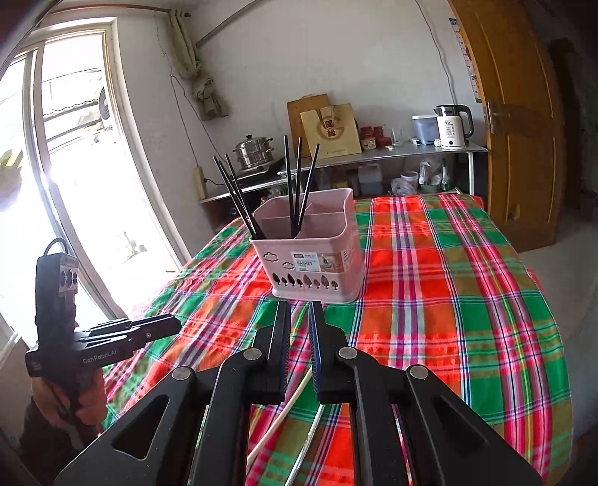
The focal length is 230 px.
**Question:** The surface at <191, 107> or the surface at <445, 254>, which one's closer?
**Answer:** The surface at <445, 254>

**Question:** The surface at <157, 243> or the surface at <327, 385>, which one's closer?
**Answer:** The surface at <327, 385>

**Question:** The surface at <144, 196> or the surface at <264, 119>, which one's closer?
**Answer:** The surface at <144, 196>

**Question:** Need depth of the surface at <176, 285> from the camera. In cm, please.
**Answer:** 50 cm

